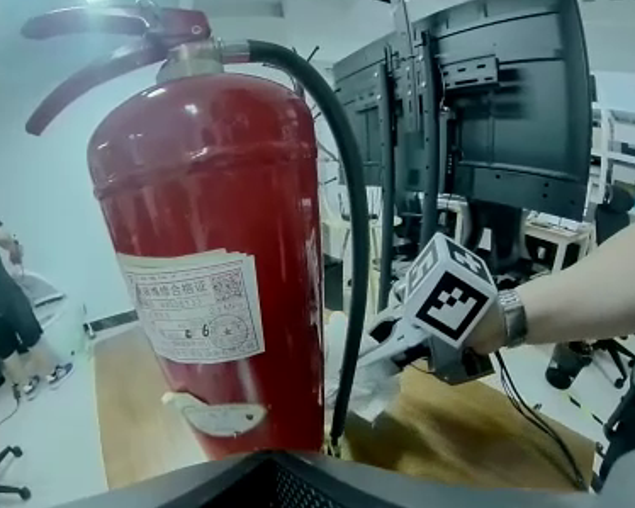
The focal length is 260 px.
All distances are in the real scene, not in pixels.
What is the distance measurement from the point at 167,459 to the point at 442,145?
1103 millimetres

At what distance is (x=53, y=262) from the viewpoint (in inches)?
61.74

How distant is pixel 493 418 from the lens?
0.325 m

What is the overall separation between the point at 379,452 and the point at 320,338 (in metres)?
0.263

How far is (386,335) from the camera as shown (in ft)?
1.056

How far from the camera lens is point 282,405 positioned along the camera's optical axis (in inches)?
5.40

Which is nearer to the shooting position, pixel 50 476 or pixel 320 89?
pixel 320 89

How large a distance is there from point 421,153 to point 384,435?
932 mm

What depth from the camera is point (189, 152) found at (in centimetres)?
8.8

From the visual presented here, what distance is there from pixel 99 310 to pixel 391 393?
2.670m

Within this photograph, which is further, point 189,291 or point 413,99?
point 413,99

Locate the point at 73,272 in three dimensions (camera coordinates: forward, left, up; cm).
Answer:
(168.6, 214.9, -4.9)

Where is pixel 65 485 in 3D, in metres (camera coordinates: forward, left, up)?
(0.530, 1.204, -1.069)

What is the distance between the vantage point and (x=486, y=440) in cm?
28.9

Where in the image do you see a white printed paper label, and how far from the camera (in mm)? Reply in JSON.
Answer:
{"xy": [189, 306], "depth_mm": 101}

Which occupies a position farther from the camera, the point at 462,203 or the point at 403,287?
the point at 462,203

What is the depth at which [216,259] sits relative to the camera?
0.099 meters

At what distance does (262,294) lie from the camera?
4.41 inches
